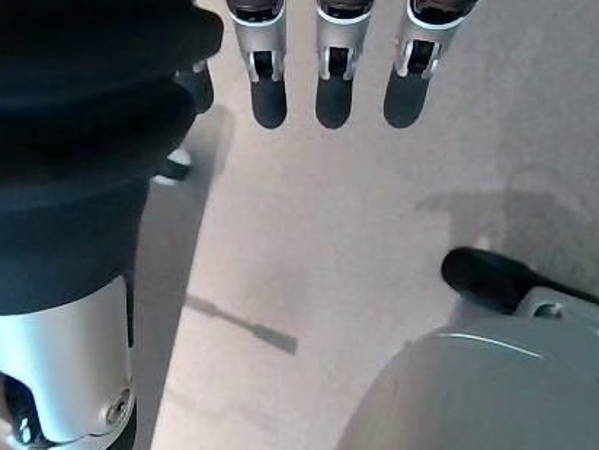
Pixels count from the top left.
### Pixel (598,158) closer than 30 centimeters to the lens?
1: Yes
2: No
2

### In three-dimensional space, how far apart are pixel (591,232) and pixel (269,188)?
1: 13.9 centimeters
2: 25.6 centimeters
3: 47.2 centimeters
3

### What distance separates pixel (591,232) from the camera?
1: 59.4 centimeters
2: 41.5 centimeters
1

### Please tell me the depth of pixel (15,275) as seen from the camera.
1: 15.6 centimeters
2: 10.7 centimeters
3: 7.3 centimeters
2

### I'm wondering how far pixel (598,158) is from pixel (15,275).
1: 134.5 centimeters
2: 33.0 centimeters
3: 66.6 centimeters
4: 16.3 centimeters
3

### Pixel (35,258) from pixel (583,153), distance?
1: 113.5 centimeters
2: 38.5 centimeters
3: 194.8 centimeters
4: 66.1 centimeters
4

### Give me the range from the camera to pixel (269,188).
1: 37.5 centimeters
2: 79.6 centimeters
2

